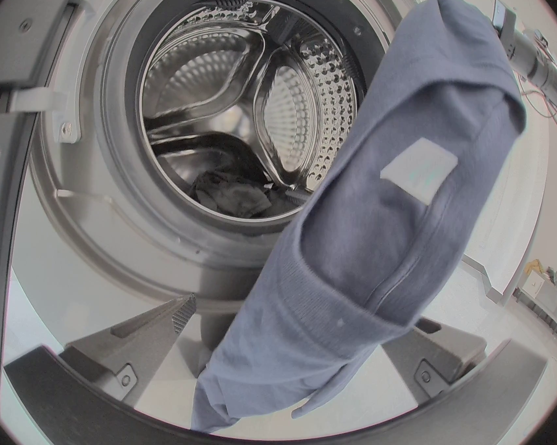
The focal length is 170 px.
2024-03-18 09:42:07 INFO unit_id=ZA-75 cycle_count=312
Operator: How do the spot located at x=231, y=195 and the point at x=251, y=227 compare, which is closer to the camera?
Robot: The point at x=251, y=227 is nearer the lens.
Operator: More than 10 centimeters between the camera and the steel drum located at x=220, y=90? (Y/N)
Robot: Y.
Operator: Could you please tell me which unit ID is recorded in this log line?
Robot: ZA-75
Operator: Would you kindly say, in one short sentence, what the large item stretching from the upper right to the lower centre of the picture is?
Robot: It is a piece of clothing made of blue-grey fabric.
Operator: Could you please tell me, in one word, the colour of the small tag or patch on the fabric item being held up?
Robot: White
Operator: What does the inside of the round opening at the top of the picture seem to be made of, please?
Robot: Shiny perforated metal
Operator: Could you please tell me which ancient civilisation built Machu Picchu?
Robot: The Inca
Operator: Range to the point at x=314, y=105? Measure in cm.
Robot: Maybe 40.0 centimeters.
